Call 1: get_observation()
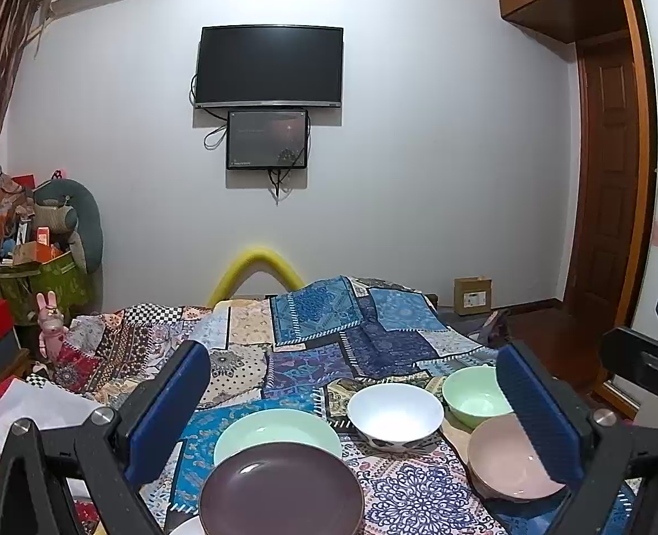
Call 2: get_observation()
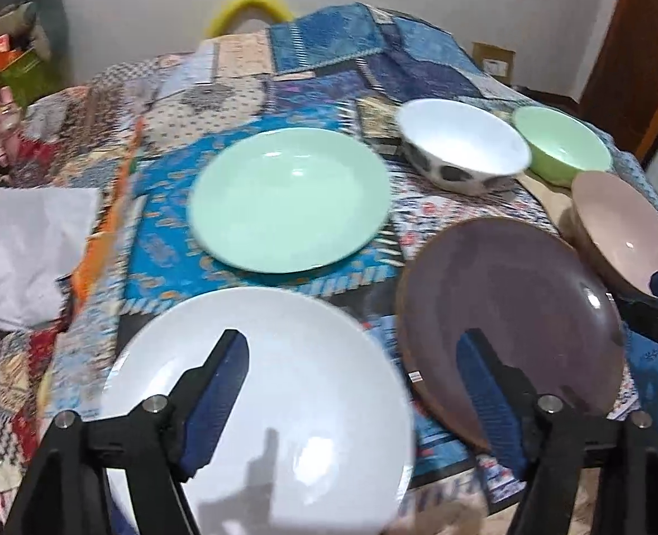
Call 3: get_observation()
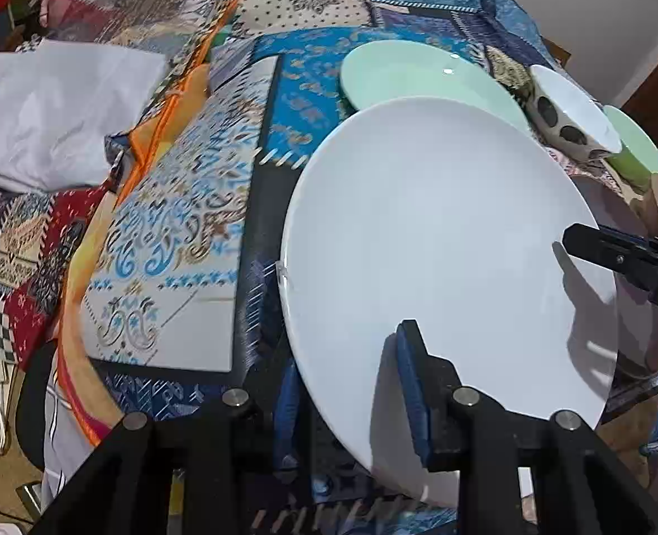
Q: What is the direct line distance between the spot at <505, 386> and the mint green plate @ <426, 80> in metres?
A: 0.29
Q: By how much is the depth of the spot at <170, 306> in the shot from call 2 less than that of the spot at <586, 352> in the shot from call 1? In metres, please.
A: 1.39
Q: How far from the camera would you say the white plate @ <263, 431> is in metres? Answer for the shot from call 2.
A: 0.19
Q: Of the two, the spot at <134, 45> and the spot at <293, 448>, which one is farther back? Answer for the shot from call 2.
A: spot at <134, 45>
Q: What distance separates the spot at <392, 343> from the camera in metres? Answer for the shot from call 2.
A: 0.22
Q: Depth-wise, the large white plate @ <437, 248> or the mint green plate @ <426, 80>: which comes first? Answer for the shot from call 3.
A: large white plate
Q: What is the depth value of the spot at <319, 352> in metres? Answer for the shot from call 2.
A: 0.22
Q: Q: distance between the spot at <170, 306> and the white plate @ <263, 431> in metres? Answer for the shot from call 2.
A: 0.12
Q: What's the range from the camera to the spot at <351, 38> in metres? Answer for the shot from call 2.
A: 0.65
